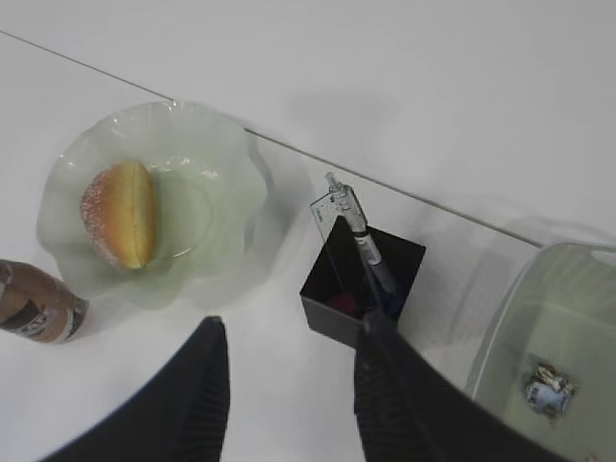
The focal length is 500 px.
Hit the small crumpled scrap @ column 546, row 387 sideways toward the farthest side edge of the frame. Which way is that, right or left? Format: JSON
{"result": "left"}
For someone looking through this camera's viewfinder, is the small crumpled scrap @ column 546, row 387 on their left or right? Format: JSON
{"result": "right"}
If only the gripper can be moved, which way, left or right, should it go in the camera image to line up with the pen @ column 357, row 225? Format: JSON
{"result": "right"}
